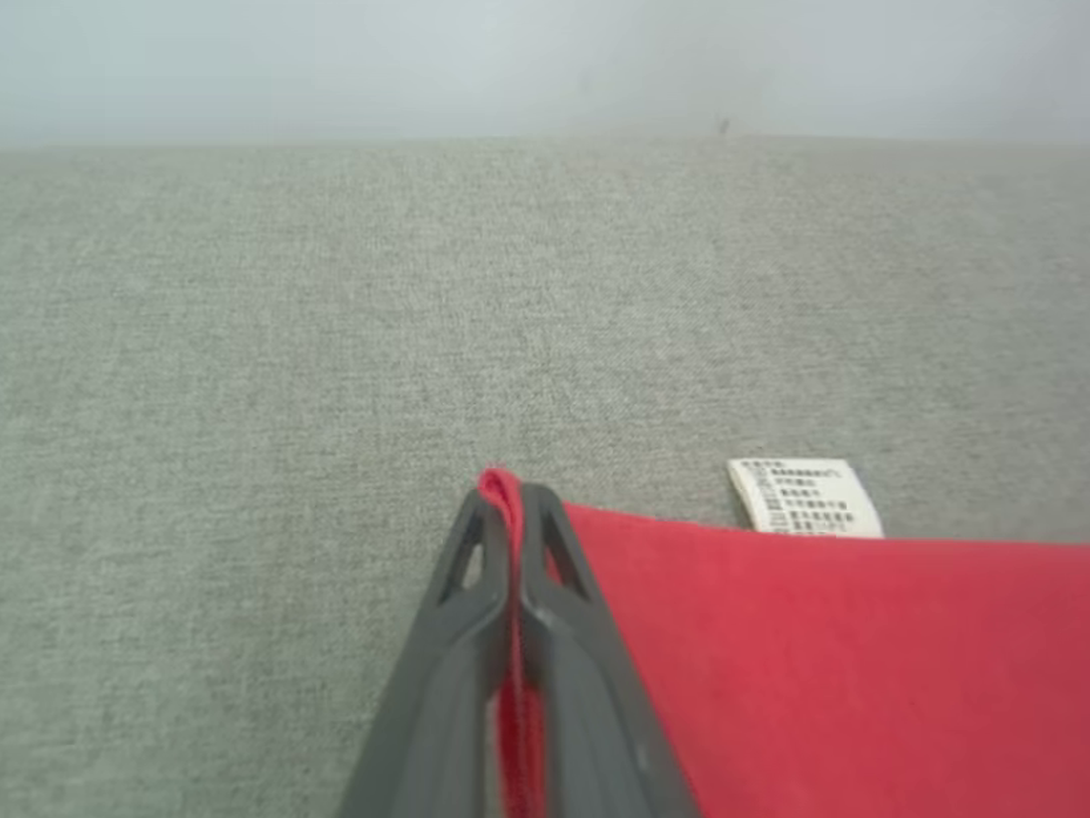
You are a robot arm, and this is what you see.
Question: How wide do my fingers need to spread to hold the white care label at column 804, row 498?
Answer: About 0.7 in.

Question: How far away does the white care label at column 804, row 498 sit from the point where this was shot?
Answer: About 5.2 in.

